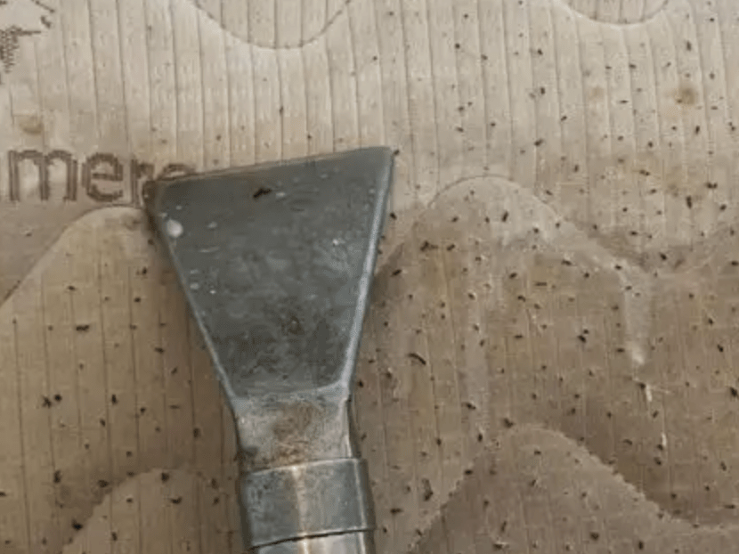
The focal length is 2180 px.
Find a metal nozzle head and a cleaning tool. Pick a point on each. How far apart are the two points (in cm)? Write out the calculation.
Metal nozzle head: at (282, 291), depth ~ 81.5 cm
Cleaning tool: at (306, 484), depth ~ 78.6 cm
Gap in the image plane ~ 7.0 cm
Depth gap = 81.5 - 78.6 = 2.9 cm
Straight-line distance = sqrt(gap in the image plane**2 + depth gap**2) = sqrt(7.0**2 + 2.9**2) = 7.6 cm
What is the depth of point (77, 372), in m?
0.837
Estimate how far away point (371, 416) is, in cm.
84.9
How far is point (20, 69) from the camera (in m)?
0.849
